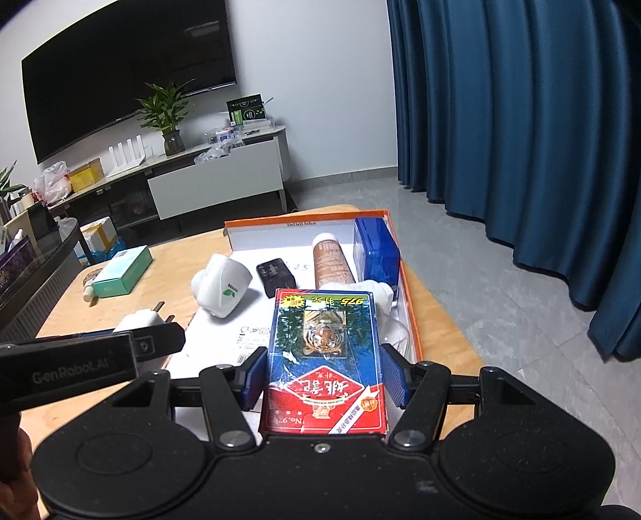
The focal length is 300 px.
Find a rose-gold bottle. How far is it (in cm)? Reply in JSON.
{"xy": [330, 262], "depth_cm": 32.8}
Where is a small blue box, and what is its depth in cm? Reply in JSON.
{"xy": [377, 255], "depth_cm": 28.6}
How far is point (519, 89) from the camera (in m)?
0.705
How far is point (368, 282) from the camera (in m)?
0.272
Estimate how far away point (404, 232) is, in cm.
124.7
